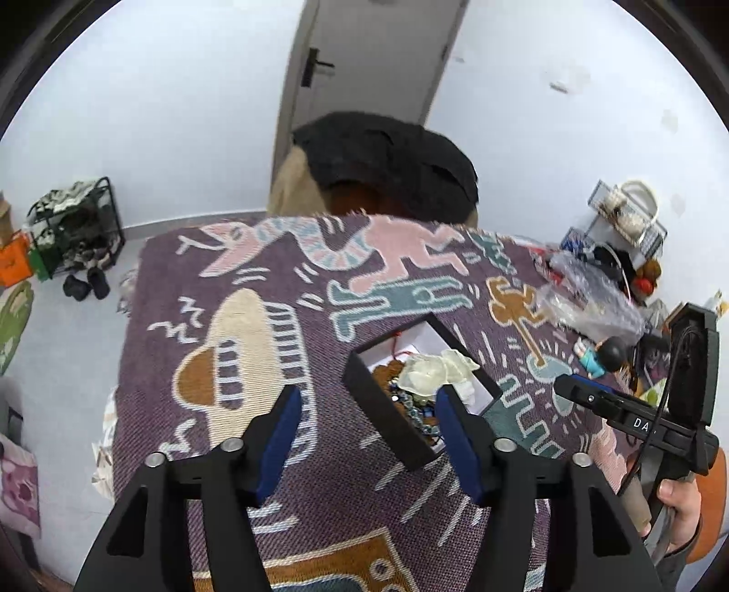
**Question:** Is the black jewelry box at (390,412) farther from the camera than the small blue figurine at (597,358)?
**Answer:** No

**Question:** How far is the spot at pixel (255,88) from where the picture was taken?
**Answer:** Approximately 98 centimetres

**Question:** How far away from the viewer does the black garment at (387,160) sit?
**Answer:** Approximately 57 centimetres

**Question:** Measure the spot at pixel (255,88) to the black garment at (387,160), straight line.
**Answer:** Approximately 108 centimetres

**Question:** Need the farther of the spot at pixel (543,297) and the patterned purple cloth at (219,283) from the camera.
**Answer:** The spot at pixel (543,297)

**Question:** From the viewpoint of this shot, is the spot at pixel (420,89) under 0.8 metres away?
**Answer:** No

